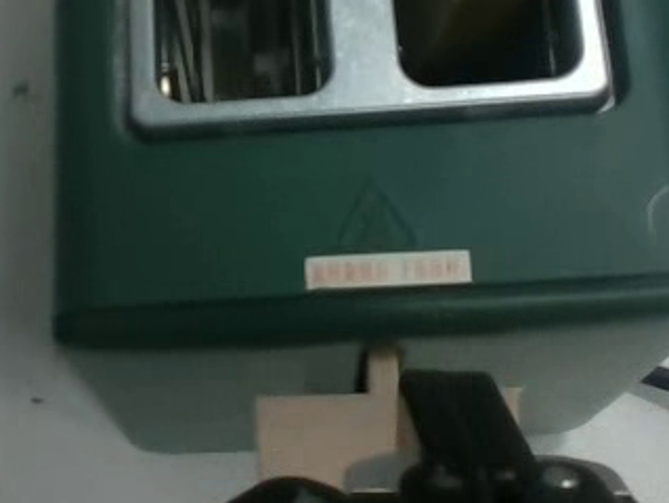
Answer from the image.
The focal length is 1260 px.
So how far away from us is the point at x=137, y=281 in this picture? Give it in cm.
24.9 centimetres

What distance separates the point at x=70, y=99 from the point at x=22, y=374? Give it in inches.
6.4 inches

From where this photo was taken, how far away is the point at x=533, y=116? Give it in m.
0.260 metres

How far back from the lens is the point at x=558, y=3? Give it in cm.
26.6 centimetres

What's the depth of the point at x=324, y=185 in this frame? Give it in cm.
25.5 centimetres

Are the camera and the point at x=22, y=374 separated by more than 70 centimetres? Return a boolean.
False

